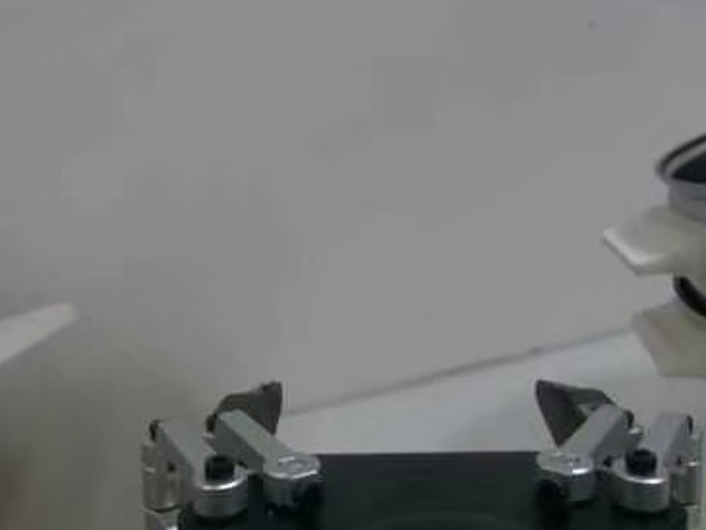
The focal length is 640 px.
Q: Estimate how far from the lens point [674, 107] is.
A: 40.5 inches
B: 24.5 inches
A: B
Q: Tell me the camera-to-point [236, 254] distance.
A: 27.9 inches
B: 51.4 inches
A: A
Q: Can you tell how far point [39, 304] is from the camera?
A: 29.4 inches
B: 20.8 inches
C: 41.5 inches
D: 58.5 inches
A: A
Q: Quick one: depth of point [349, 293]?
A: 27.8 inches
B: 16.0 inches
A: A
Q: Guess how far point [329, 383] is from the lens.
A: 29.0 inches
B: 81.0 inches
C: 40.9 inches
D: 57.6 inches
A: A
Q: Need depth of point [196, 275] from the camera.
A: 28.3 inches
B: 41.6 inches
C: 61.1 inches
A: A
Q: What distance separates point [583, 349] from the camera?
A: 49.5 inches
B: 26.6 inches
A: B
